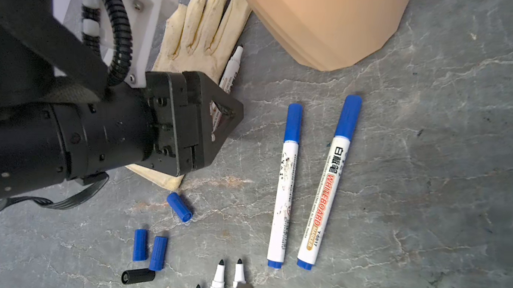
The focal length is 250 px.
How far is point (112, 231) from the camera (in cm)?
33.9
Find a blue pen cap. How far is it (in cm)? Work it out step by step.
Location: (351, 105)
Opposite edges: (343, 136), (355, 95)
Span in pixels = √((355 - 343)² + (136 - 95)²) = 43 px
Physical span ≈ 3.4 cm
Depth = focal length · physical span / span in pixels = 250 · 3.4 / 43 = 19.8 cm
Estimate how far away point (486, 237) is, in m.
0.157
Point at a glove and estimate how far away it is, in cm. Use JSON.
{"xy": [200, 40], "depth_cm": 31.7}
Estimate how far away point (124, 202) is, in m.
0.339
